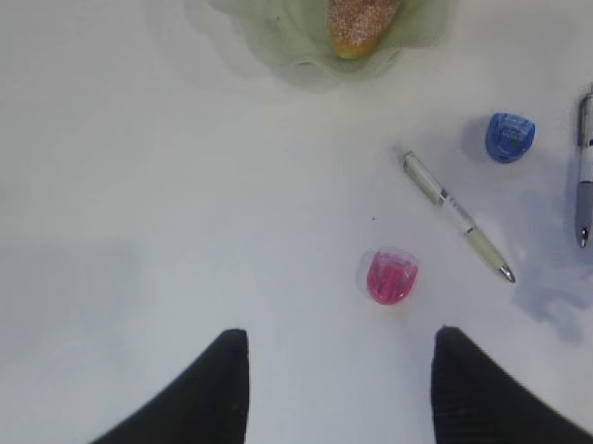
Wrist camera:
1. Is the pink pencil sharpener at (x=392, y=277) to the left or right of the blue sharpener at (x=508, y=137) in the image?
Left
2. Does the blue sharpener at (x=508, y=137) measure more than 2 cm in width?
Yes
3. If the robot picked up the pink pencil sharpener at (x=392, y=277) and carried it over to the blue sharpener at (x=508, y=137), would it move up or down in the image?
Up
